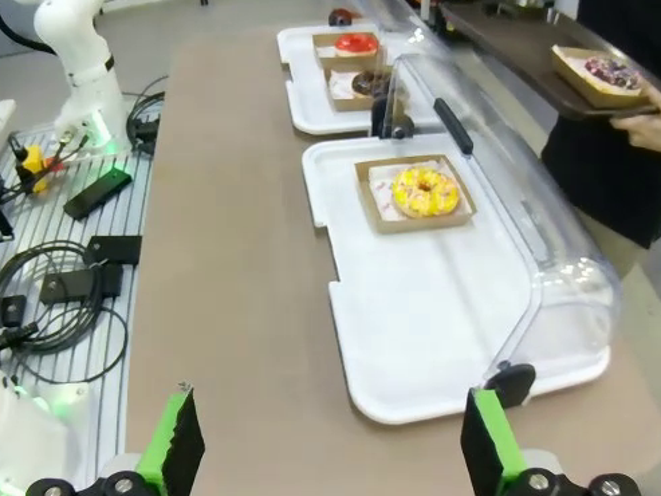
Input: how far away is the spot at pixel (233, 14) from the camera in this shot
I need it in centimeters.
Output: 349.9 cm
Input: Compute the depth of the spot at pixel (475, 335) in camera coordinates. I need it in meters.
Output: 0.534 m
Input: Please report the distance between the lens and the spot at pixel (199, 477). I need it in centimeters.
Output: 42.6 cm
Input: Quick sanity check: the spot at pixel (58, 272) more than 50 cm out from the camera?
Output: yes
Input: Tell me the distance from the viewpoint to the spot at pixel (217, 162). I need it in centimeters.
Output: 76.3 cm
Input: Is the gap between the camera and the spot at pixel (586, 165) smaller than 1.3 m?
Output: yes
